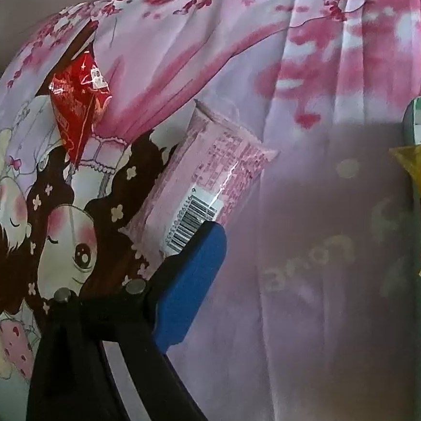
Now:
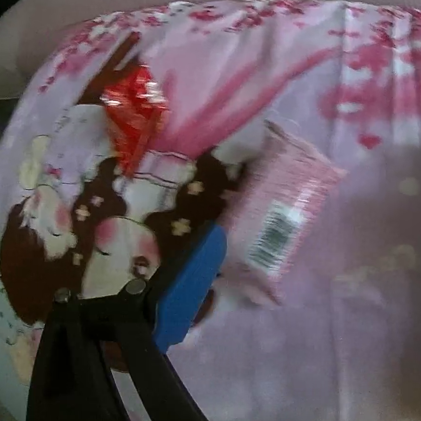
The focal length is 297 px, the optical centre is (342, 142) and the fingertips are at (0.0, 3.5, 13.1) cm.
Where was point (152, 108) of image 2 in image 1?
[89, 93]
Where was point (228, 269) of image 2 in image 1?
[151, 257]
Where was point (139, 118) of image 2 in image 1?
[77, 103]
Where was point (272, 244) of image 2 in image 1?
[188, 230]
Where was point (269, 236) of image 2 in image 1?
[186, 221]
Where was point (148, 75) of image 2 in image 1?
[92, 61]
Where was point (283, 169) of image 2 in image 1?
[203, 150]
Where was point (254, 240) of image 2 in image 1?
[172, 226]
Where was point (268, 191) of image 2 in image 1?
[185, 173]
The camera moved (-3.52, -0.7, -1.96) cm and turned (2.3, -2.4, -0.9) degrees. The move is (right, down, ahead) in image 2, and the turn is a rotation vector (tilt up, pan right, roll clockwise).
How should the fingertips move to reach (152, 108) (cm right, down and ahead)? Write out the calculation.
Match in image 1: (89, 93)
Lens distortion: too large to triangulate
Depth ~ 17.3 cm
Right of the camera ~ -13.2 cm
Down from the camera ~ -2.3 cm
From the fingertips = (right, down, depth) - fingertips = (-13.2, -2.3, 17.3) - (0.0, 3.5, 13.1) = (-13.2, -5.8, 4.2) cm
Between the fingers? no
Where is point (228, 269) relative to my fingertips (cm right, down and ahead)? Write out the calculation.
Match in image 1: (151, 257)
Lens distortion: too large to triangulate
Depth ~ 15.0 cm
Right of the camera ~ -6.6 cm
Down from the camera ~ 7.3 cm
From the fingertips = (right, down, depth) - fingertips = (-6.6, 7.3, 15.0) - (0.0, 3.5, 13.1) = (-6.6, 3.8, 1.9) cm
Between the fingers? no
